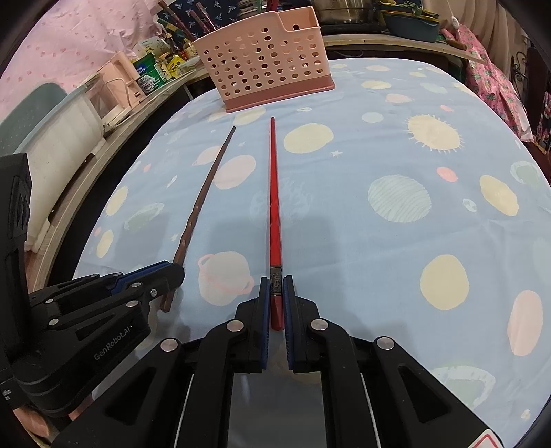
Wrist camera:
**Tell me the distance from the camera to the brown chopstick located at <203, 196>. In cm, please. Reply in plain English.**
Somewhere near 20.2 cm.

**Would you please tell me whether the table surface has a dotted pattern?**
Yes, the table surface has a dotted pattern.

**Does the camera see the spot at <316, 78> at a greater distance than the spot at <427, 191>? True or false?**
True.

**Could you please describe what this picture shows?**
A black gripper is positioned over a table with a light blue polka-dot covering, where two slender sticks lie near a pink perforated holder.

**Could you estimate how much farther the spot at <211, 120> is from the camera than the spot at <294, 87> (cm)? Reply in plain English.**
The spot at <211, 120> is 5.2 cm farther back.

**Does the camera see the pink basket located at <265, 60> at a greater distance than the red chopstick located at <274, 206>? True or false?**
True.

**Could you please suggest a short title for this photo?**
Gripper reaching for a chopstick

